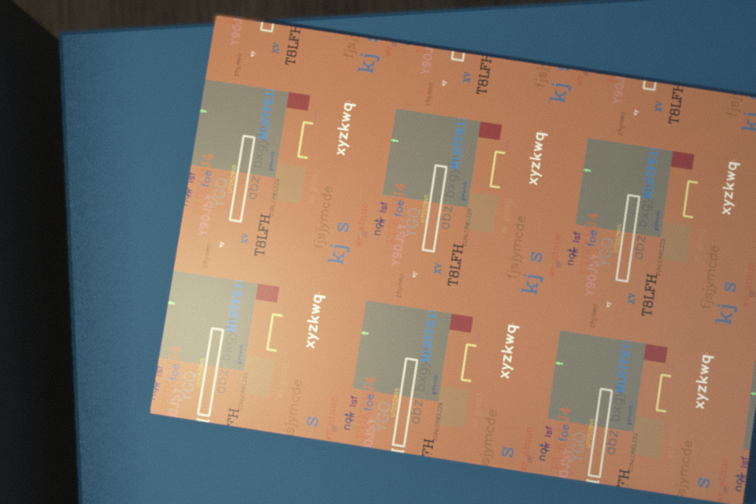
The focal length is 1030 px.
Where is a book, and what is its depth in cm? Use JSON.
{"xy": [468, 261], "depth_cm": 37.9}
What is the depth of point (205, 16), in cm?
114.8
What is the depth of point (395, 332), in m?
0.378
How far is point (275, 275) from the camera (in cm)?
37.9
